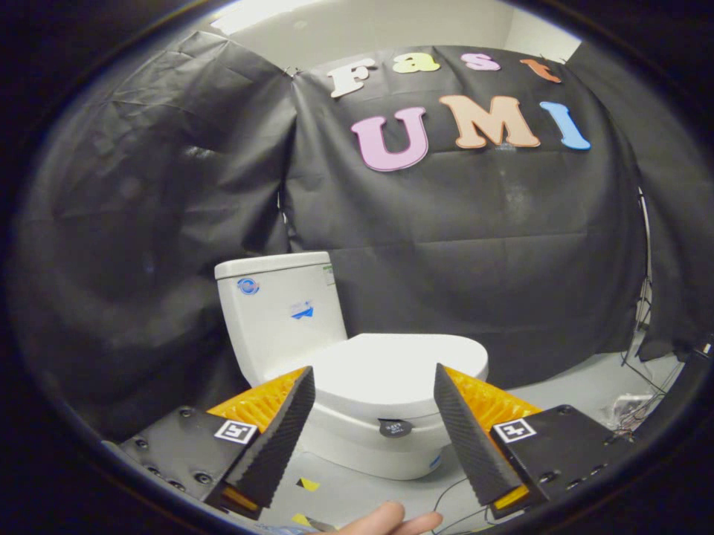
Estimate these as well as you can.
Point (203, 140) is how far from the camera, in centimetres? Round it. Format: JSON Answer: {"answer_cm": 62}
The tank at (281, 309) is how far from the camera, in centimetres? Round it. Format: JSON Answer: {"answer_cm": 57}
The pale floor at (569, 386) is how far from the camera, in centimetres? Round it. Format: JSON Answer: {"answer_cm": 54}
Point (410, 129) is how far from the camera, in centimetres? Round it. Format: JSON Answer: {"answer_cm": 75}
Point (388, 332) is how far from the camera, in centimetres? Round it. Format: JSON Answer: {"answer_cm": 87}
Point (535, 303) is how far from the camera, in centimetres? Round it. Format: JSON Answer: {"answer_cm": 65}
